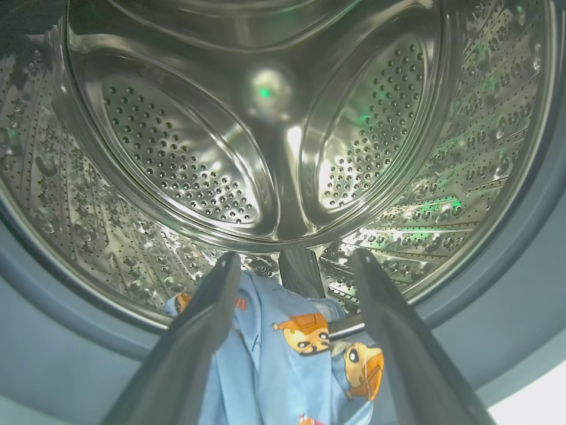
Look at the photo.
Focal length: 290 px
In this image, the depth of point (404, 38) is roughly 30.2 centimetres.
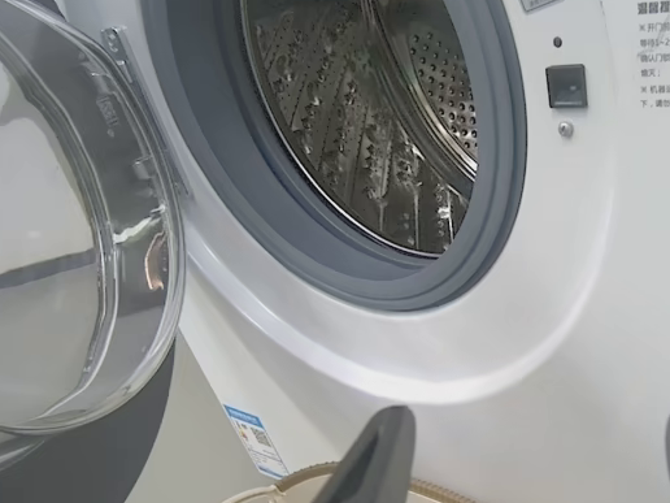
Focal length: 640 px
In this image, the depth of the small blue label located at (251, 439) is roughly 77.6 centimetres.
